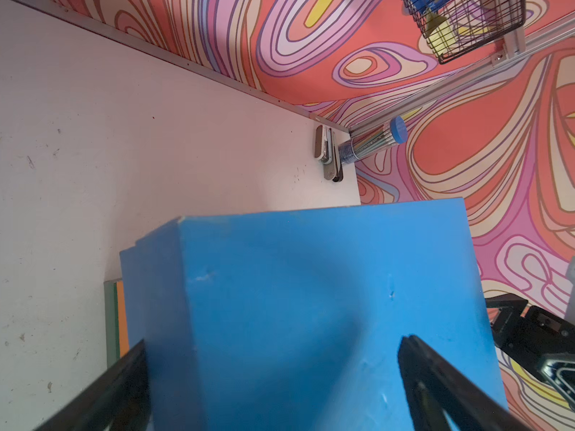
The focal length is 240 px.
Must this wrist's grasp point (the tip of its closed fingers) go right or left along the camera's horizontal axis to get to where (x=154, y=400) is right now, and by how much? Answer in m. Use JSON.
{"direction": "left", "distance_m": 0.042}

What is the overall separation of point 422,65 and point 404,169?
281 millimetres

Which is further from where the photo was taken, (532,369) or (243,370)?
(532,369)

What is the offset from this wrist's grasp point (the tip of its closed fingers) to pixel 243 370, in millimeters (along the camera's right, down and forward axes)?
(-9, -8, -28)

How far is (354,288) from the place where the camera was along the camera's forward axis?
107 mm

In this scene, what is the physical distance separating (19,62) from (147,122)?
0.513 feet

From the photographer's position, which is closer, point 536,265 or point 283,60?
point 283,60

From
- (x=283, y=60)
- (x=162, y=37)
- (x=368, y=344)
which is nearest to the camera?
(x=368, y=344)

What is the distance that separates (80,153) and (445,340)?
0.460 meters

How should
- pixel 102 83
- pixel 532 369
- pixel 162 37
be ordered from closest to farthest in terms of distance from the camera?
pixel 532 369 → pixel 102 83 → pixel 162 37

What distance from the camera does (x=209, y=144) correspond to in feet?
1.572

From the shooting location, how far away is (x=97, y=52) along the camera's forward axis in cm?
36.6

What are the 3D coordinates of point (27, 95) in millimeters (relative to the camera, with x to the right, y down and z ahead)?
(-343, -149, 302)

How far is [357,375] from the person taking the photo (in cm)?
10.0

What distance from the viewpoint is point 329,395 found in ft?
0.293

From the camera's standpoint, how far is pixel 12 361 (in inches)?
10.22

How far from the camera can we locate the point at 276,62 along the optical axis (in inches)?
21.74

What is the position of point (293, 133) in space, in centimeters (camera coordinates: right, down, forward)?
(1.4, -21.4, 66.7)

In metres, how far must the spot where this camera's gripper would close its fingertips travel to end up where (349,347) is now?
0.029

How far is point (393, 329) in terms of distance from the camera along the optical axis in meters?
0.123

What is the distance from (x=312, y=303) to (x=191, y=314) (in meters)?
0.044

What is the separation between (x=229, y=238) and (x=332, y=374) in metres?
0.063

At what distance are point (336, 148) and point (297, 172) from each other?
7.50 inches

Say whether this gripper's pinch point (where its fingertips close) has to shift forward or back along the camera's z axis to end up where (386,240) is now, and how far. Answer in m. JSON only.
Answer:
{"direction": "forward", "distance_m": 0.035}

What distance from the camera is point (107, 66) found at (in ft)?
1.222

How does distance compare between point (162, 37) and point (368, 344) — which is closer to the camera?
point (368, 344)

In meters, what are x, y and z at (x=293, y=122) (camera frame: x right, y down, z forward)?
(0.014, -0.244, 0.674)
